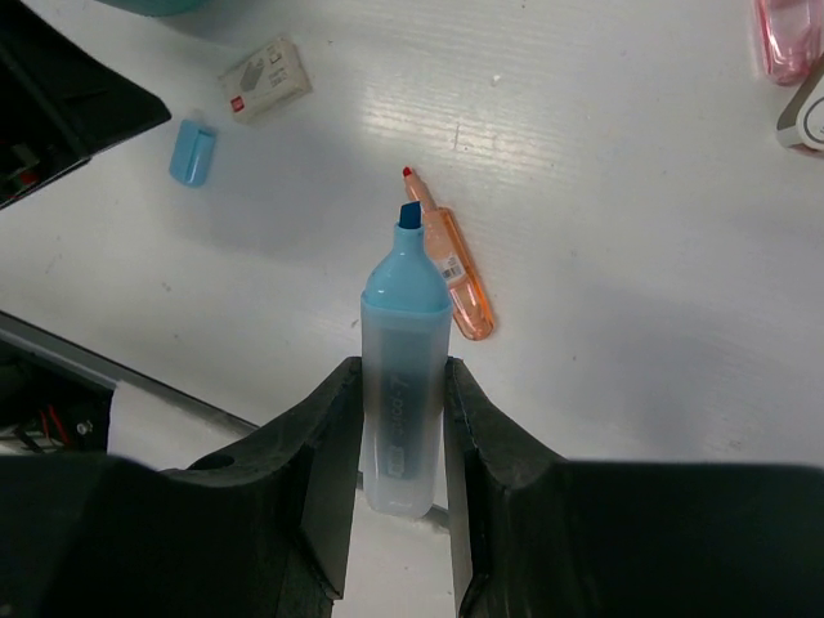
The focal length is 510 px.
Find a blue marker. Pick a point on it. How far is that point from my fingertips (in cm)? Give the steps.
Where the fingertips would meet: pixel (403, 370), depth: about 14.9 cm
Blue marker: pixel (404, 299), depth: about 12.9 cm
Forward = object depth - fingertip depth = 12.9 - 14.9 = -2.0 cm
Right of the fingertips: about 0.1 cm
Down from the fingertips: about -2.1 cm
Distance = sqrt(forward^2 + right^2 + down^2) = sqrt((-2.0)^2 + 0.1^2 + (-2.1)^2) = 2.9 cm
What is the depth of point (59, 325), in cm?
44.6
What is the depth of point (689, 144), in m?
0.261
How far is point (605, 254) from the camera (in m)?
0.285
